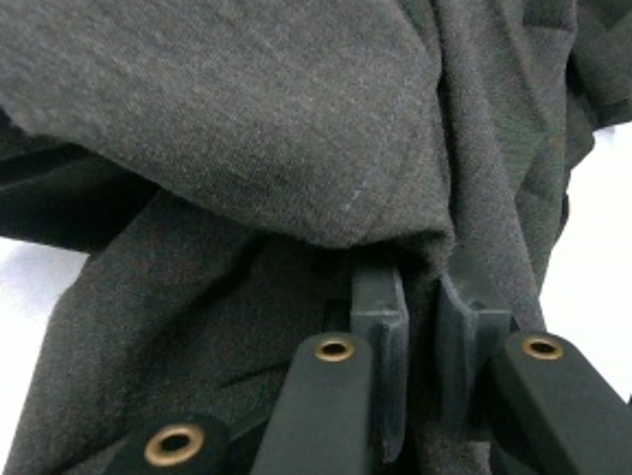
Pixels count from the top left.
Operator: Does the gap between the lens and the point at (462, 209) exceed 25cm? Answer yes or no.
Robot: no
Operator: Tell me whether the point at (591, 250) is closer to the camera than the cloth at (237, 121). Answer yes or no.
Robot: no
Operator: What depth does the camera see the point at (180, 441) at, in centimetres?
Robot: 6.2cm
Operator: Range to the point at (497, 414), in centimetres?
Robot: 7.0cm
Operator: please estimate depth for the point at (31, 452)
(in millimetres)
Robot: 93mm
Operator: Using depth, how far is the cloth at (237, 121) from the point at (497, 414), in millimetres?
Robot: 59mm
